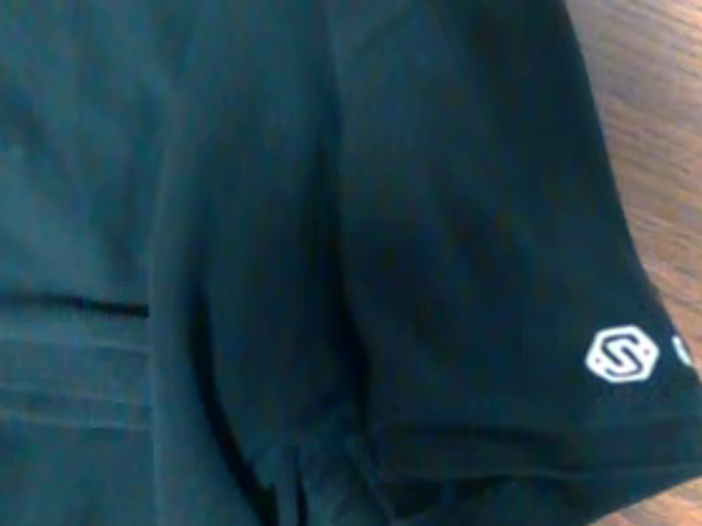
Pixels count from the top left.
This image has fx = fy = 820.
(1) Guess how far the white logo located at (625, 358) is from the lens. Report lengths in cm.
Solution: 22.1 cm.
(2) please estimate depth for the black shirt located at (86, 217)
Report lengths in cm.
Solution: 23.7 cm.
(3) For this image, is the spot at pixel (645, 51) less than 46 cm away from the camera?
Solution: Yes.
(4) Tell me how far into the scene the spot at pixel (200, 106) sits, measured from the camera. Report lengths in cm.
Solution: 23.6 cm.
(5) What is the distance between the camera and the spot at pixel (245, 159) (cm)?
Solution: 23.1 cm.
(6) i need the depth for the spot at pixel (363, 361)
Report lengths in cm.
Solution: 21.1 cm.
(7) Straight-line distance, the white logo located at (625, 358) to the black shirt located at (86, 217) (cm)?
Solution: 15.5 cm.
